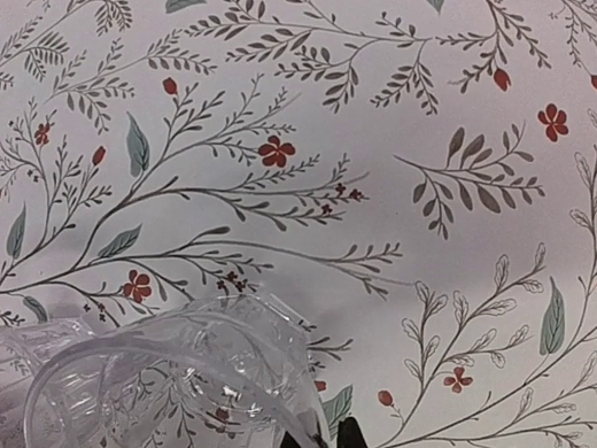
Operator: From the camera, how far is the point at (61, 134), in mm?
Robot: 183 millimetres
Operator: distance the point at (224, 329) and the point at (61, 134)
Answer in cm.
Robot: 13.7 centimetres
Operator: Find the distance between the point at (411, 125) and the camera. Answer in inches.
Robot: 6.2 inches
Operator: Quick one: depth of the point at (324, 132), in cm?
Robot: 16.3 centimetres
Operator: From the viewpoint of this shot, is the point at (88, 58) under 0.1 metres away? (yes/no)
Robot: no
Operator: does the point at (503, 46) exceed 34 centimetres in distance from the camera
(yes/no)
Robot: no
